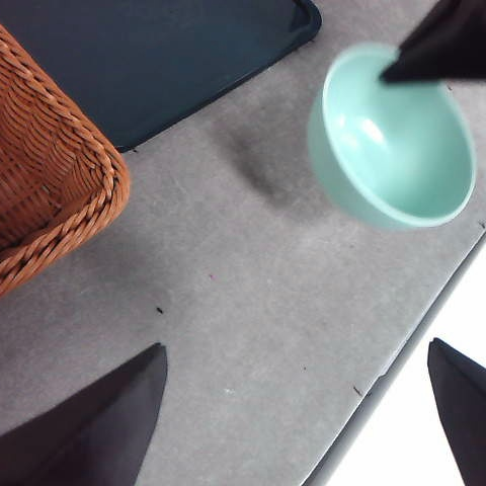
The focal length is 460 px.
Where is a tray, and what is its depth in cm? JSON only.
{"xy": [151, 52], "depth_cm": 37.4}
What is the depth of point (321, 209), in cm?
39.0
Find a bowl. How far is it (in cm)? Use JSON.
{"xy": [392, 137], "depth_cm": 36.3}
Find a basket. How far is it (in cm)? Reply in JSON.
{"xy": [29, 172], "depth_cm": 30.1}
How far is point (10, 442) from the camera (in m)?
0.077
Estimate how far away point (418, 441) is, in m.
0.352
